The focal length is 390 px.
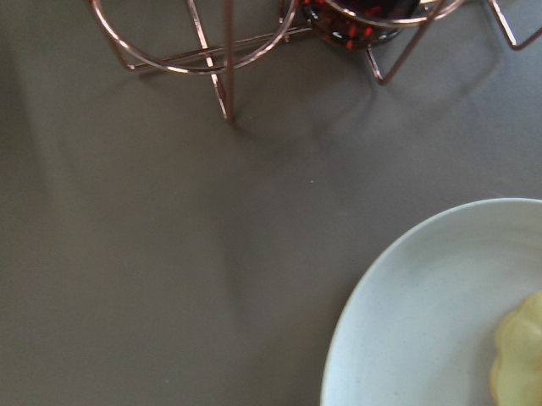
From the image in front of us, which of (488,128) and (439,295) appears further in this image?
(488,128)

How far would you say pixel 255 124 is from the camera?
21.8 centimetres

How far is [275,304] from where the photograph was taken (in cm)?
20.2

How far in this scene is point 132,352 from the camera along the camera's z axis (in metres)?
0.19

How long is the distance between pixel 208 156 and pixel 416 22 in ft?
0.39

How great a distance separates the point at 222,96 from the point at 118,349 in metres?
0.14

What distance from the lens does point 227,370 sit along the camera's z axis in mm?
194

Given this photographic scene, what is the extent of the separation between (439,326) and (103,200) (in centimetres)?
18.7

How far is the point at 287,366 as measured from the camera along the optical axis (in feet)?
0.65

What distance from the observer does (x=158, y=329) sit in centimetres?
19.5

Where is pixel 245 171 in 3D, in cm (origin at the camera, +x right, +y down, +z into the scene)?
(-1.4, -1.8, 21.3)

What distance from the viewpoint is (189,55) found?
0.22 m

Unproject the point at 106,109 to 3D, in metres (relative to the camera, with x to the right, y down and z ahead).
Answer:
(-0.089, -0.052, 0.213)

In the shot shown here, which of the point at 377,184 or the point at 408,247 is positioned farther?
the point at 377,184

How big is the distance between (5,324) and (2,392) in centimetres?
3.1

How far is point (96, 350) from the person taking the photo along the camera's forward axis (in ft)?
0.63

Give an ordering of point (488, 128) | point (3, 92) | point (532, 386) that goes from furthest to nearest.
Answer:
point (488, 128) → point (3, 92) → point (532, 386)

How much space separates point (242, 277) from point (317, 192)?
0.06 m

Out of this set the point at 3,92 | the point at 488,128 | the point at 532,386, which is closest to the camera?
the point at 532,386

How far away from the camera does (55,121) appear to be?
209mm

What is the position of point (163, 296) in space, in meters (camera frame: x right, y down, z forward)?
(-0.054, 0.046, 0.198)

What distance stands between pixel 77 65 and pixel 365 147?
0.17m

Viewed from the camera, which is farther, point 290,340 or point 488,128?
point 488,128
